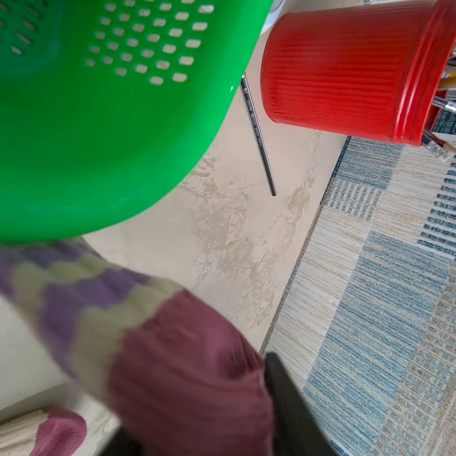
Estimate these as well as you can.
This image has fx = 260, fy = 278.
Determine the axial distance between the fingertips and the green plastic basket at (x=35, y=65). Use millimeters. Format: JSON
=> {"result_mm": 83}
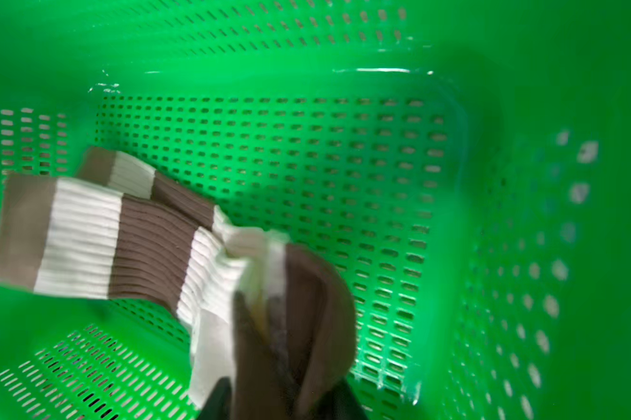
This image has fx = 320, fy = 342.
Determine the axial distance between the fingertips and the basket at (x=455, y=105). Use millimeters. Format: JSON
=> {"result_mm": 83}
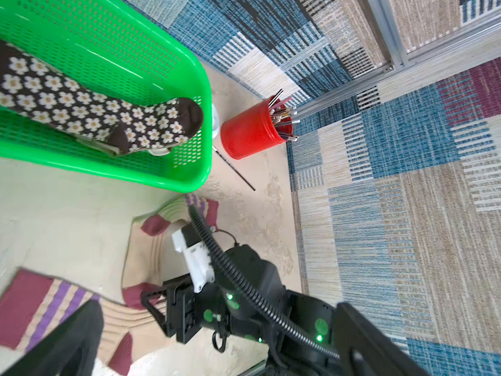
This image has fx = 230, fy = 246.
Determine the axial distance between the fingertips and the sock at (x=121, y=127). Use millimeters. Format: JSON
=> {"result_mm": 296}
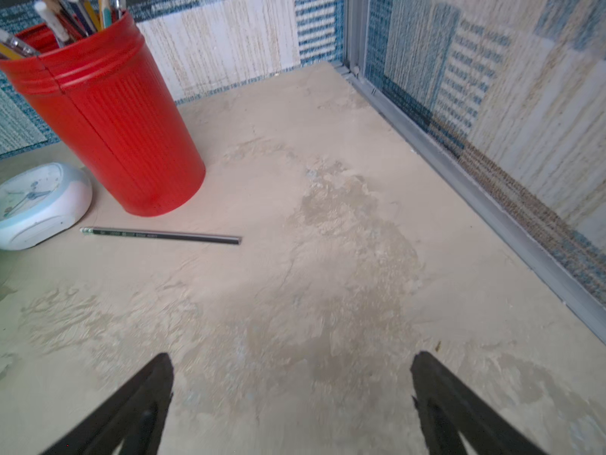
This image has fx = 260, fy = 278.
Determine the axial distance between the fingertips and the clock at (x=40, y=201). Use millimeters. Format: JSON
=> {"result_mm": 193}
